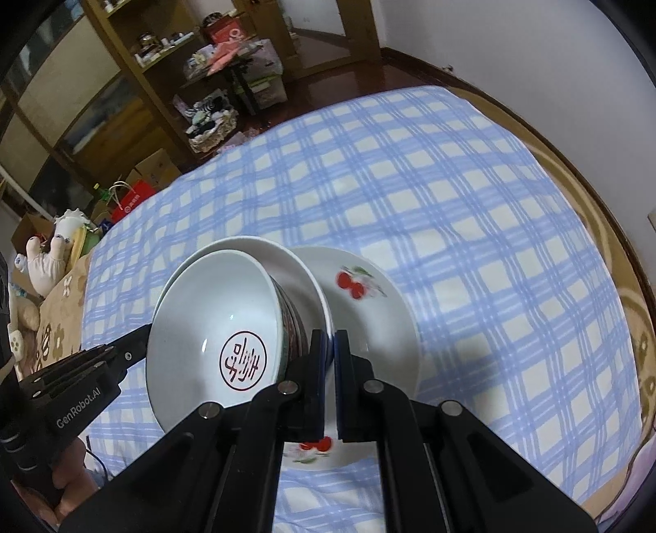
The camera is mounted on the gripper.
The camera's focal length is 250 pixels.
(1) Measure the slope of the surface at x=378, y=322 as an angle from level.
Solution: 31 degrees
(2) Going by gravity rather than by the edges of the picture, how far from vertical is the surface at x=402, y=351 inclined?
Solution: 46 degrees
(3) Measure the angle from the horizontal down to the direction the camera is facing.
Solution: 60 degrees
